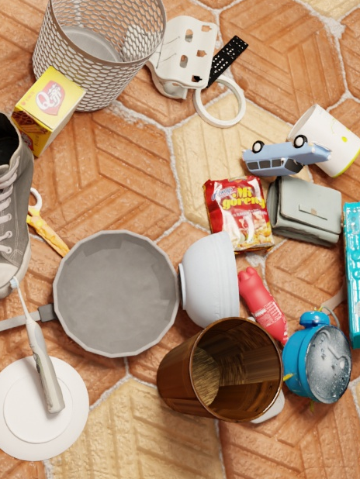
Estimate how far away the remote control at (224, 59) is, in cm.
121.0
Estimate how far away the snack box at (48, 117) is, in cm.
100.2
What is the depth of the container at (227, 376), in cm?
97.0
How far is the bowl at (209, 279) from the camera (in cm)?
102.7
